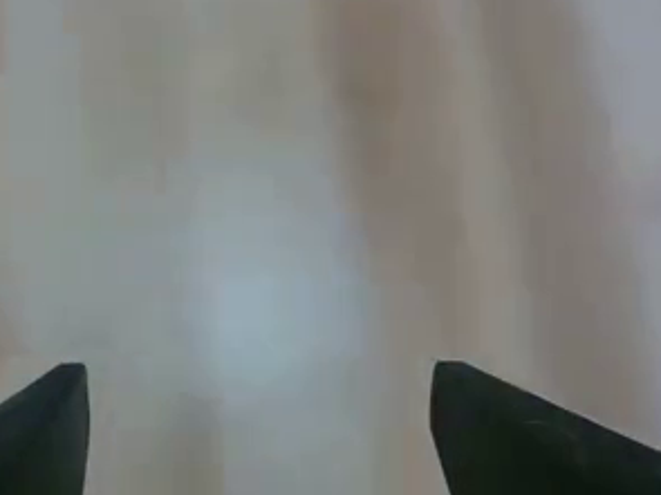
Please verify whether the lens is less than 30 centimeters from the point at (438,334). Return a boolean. true
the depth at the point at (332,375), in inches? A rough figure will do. It's roughly 7 inches from the lens.
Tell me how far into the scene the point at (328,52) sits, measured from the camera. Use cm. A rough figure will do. Approximately 20 centimeters.
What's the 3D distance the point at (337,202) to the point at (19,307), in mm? About 84 millimeters apart.
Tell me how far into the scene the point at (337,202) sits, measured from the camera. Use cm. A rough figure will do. That's 19 centimeters.
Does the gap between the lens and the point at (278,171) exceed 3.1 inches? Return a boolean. true
